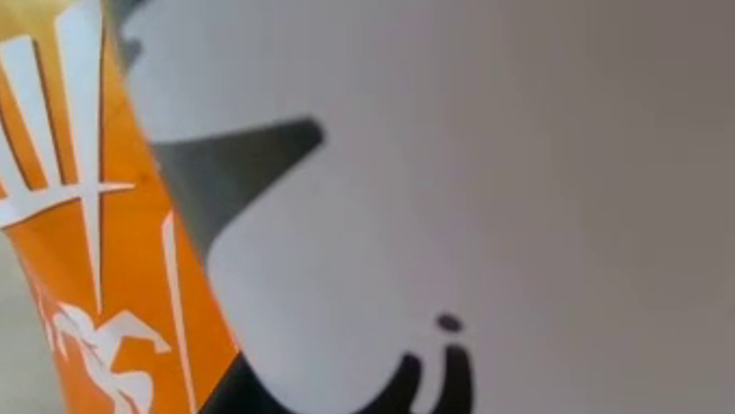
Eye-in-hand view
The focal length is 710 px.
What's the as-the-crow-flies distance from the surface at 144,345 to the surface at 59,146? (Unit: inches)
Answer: roughly 1.7 in
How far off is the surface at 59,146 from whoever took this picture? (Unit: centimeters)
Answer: roughly 12.0 cm
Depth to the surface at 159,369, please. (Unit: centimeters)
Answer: roughly 14.5 cm
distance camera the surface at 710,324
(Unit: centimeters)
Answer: roughly 4.6 cm
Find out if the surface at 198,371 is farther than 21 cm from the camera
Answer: no
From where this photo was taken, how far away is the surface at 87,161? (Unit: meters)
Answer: roughly 0.122 m
